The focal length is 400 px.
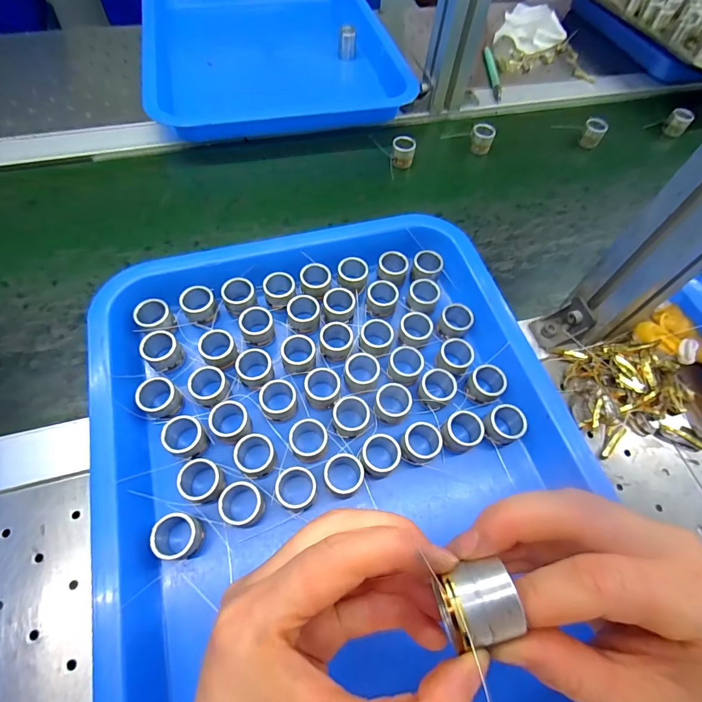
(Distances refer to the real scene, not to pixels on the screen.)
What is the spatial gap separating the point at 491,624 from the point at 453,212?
1.222 ft

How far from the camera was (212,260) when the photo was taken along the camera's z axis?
0.313m

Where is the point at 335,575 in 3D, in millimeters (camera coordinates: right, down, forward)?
(-5, 73, 129)

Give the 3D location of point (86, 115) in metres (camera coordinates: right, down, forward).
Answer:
(-0.292, -0.260, 0.439)

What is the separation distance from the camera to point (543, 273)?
38.2 centimetres

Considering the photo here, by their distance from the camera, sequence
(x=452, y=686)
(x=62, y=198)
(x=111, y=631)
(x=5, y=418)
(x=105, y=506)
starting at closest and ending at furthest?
(x=452, y=686)
(x=111, y=631)
(x=105, y=506)
(x=5, y=418)
(x=62, y=198)

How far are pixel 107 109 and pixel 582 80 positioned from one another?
0.616 meters

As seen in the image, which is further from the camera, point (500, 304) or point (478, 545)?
point (500, 304)

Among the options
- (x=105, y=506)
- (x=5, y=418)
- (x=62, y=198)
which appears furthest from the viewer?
(x=62, y=198)

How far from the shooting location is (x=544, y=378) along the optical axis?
28.0 cm

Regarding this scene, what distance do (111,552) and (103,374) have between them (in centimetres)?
10.8

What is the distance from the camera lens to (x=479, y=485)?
275mm

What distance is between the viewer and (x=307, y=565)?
0.130m

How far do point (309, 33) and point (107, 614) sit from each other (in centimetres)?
69.4

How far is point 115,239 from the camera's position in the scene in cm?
36.6

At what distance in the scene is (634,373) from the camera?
1.016 ft

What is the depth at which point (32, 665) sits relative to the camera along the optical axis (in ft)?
0.709

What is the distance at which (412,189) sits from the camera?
1.391 ft

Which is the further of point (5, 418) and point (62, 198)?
point (62, 198)

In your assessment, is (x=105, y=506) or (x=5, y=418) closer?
(x=105, y=506)

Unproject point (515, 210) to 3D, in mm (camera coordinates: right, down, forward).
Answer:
(174, -149, 421)

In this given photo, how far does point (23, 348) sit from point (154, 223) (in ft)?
0.502

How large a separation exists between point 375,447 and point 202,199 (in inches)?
11.70
